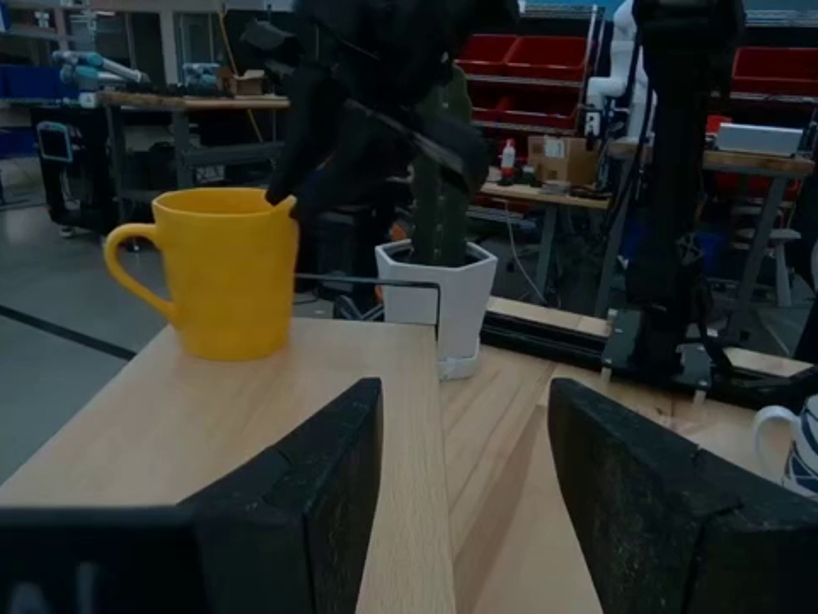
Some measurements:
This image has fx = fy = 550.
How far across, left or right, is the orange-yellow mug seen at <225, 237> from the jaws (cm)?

12.6 centimeters left

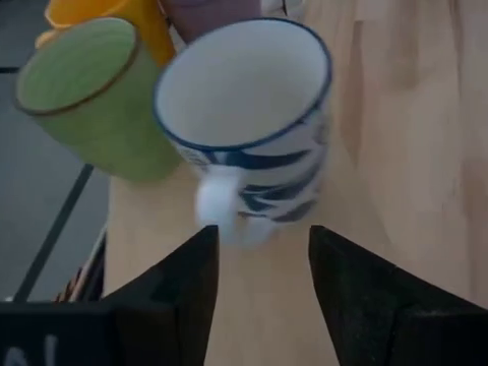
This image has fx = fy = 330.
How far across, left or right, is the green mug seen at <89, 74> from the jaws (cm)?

11.8 centimeters left

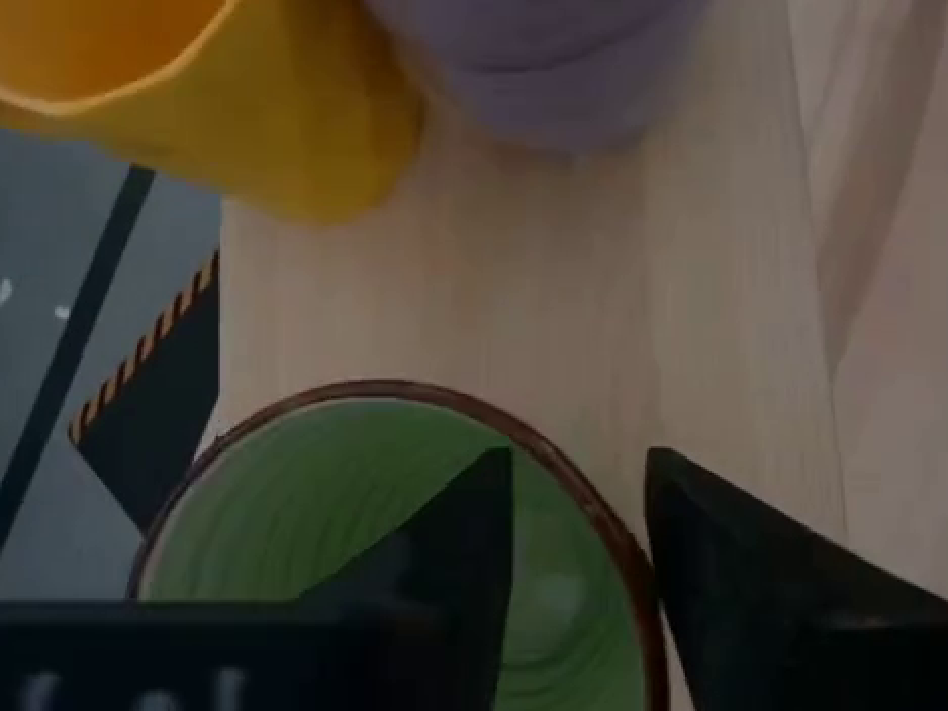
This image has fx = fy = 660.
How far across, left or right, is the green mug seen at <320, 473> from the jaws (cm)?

4.6 centimeters left

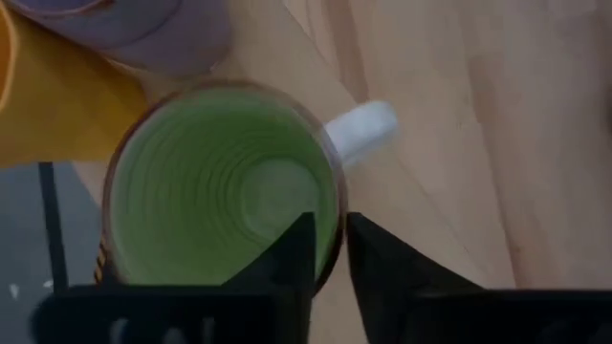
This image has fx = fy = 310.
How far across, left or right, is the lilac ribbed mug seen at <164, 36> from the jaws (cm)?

8.0 centimeters left

